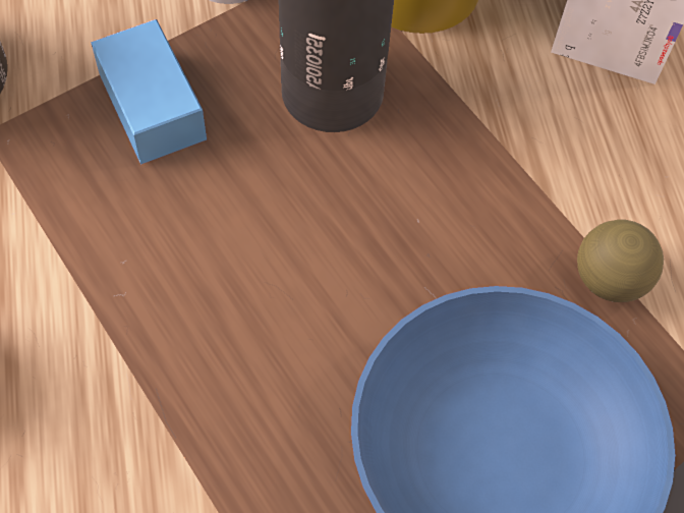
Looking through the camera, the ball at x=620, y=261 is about five hundred forty-four millimetres away.
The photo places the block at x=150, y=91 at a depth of five hundred ninety-four millimetres.
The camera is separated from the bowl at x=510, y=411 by five hundred forty-three millimetres.
